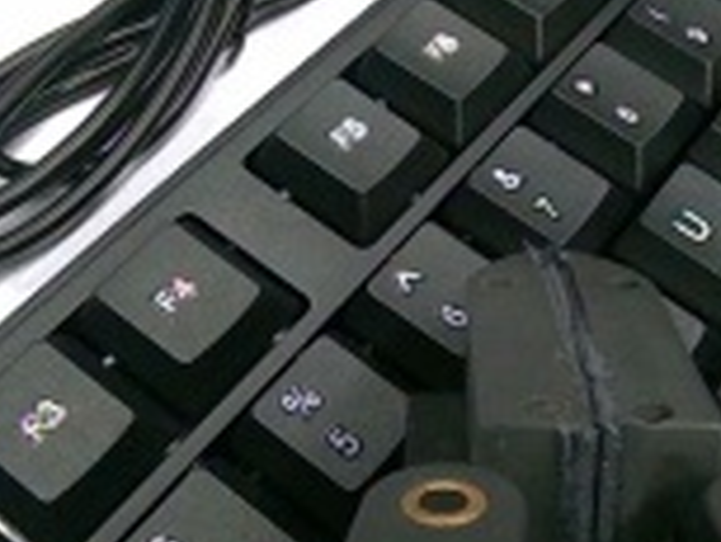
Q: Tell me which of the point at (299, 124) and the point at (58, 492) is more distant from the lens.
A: Of the two, the point at (299, 124) and the point at (58, 492), the farther is the point at (299, 124).
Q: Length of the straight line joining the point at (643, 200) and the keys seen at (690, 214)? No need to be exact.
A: Going straight from the point at (643, 200) to the keys seen at (690, 214) covers 10 millimetres.
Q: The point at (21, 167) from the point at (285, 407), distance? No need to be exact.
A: The 3D distance between the point at (21, 167) and the point at (285, 407) comes to 60 millimetres.
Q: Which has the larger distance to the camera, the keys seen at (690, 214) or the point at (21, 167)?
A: Given the keys seen at (690, 214) and the point at (21, 167), the farther one from the lens is the point at (21, 167).
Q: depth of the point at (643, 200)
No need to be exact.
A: The camera's distance to the point at (643, 200) comes out to 131 millimetres.
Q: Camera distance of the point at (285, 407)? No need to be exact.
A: Relative to the camera, the point at (285, 407) sits at a depth of 108 millimetres.
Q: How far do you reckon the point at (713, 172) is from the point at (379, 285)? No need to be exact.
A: distance from the point at (713, 172) to the point at (379, 285) is roughly 47 millimetres
